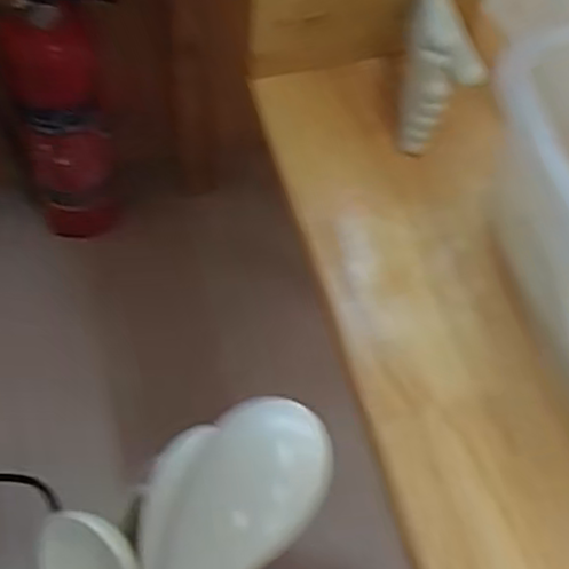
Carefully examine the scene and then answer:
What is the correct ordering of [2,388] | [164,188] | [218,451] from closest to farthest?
[218,451] → [164,188] → [2,388]

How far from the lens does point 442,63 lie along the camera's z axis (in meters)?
0.49

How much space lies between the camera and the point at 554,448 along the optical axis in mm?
445

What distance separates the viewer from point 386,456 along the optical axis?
43.4 cm

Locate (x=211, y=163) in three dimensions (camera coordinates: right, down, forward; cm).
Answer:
(-9.8, -16.3, 114.7)

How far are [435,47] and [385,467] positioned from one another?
0.24 meters

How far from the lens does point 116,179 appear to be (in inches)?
47.67

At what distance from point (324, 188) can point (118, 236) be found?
81.4 centimetres

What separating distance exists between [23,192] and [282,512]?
1.09m

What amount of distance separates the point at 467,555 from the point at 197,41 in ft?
2.53

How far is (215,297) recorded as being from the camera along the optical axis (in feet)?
4.46

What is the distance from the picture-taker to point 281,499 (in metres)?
0.29

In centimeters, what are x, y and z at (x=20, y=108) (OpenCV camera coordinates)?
(-34.5, -23.0, 111.7)

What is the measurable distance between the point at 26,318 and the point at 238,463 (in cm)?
115.1

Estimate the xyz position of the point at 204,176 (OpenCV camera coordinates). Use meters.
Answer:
(-0.110, -0.148, 1.174)

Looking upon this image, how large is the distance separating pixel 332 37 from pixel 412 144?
8.7 cm

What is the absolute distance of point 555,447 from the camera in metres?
0.45

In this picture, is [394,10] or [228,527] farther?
[394,10]

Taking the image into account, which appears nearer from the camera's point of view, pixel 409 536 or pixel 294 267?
pixel 409 536

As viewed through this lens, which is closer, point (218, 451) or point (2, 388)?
point (218, 451)

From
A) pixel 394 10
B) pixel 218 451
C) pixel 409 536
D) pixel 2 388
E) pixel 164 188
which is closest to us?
pixel 218 451

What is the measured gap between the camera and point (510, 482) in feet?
1.42

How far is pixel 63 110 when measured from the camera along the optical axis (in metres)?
1.11
